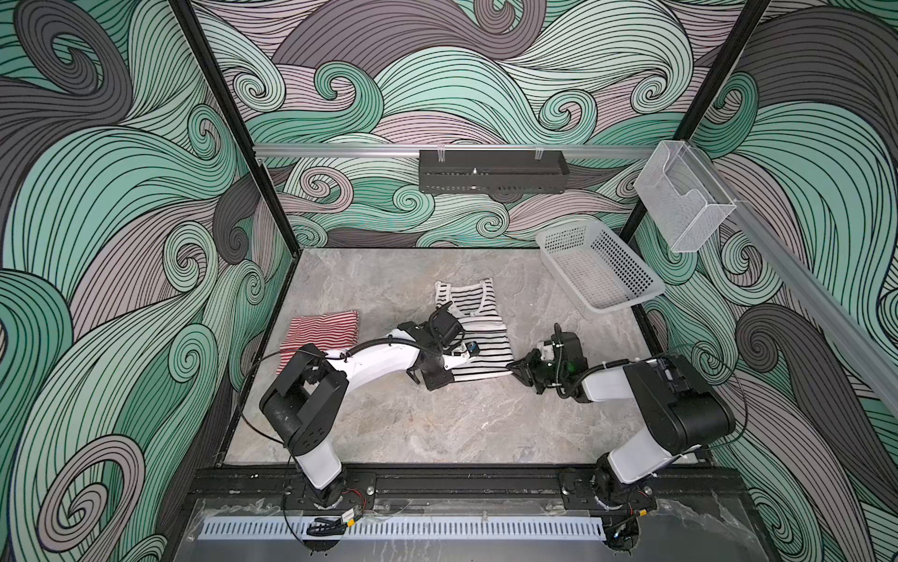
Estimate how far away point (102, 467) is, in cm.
56.5
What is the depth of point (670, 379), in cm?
53.6
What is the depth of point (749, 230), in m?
0.71
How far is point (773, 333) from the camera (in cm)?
70.0
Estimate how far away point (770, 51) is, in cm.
70.3
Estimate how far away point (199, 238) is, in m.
0.79
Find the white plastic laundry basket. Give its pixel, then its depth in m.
(598, 273), 1.157 m
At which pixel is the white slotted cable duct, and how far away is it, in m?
(281, 529), 0.708 m
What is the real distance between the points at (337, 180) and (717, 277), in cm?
107.8
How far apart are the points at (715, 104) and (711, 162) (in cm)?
14.2
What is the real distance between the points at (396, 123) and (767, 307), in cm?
96.7
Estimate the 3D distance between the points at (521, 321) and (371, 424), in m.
0.52
